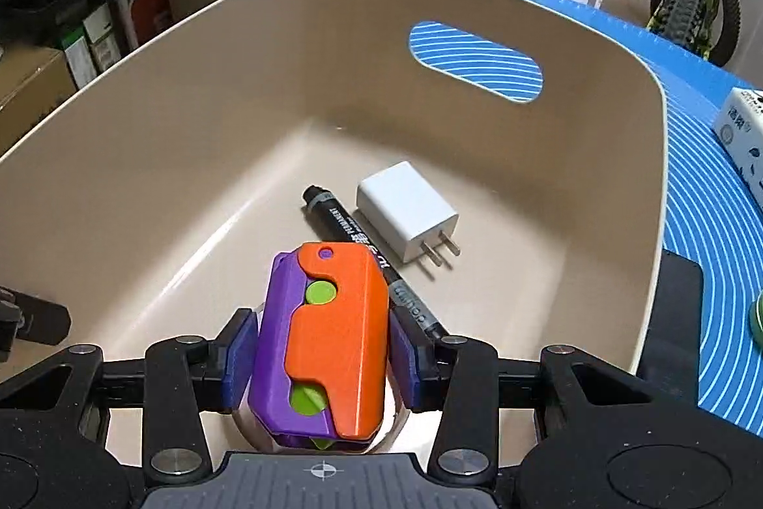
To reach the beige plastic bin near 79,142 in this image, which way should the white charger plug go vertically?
up

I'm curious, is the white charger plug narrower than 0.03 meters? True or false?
false

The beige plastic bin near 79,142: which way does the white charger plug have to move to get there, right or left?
left

